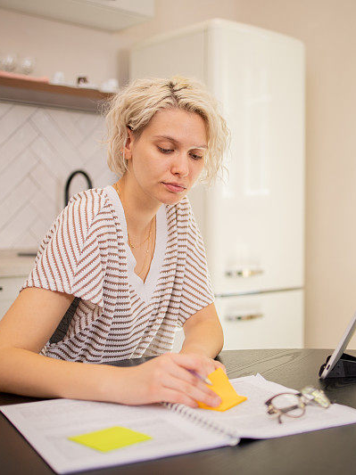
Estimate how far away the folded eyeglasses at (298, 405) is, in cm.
92.7
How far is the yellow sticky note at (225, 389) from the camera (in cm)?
99.1
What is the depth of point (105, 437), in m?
0.81
